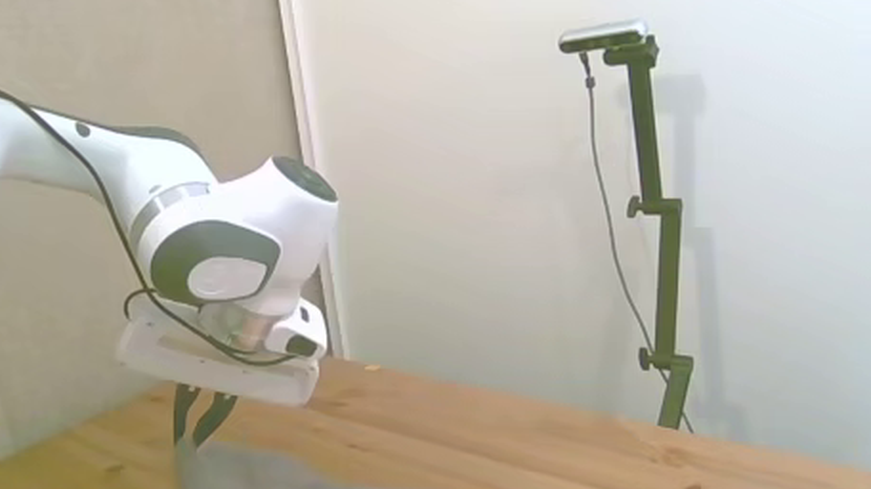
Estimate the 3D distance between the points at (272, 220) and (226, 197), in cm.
4.3
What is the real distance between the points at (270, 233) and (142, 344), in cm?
18.7
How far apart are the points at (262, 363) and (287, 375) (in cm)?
3.0
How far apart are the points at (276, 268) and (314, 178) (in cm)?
8.8
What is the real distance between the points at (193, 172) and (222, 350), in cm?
18.1
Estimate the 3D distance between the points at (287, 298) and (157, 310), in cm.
12.5
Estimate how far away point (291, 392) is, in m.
0.781
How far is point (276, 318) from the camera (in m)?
0.702
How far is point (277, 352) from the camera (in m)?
0.730
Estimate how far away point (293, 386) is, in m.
0.777
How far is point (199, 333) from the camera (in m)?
0.723
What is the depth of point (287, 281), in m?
0.681
